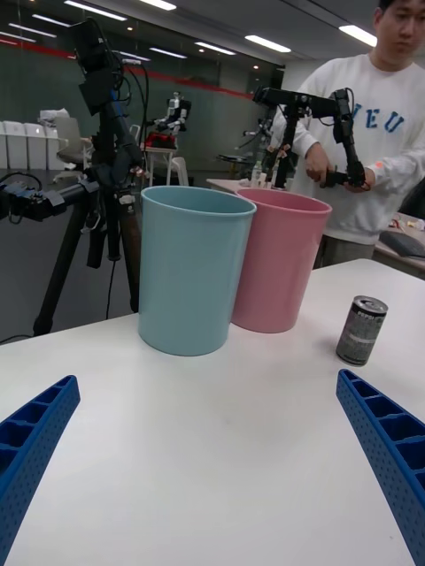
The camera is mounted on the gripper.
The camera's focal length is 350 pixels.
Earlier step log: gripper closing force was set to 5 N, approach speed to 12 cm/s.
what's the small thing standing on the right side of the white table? It's a small dark drink can.
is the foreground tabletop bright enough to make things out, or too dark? It's bright enough, and the things on the tabletop are easy to make out.
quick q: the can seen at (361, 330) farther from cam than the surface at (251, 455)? yes
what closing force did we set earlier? The gripper closing force was set to 5 N.
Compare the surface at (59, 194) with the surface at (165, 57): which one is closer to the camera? The surface at (59, 194) is nearer.
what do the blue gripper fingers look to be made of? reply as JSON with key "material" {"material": "plastic"}
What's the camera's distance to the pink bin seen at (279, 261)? The pink bin seen at (279, 261) sits about 51.8 cm away.
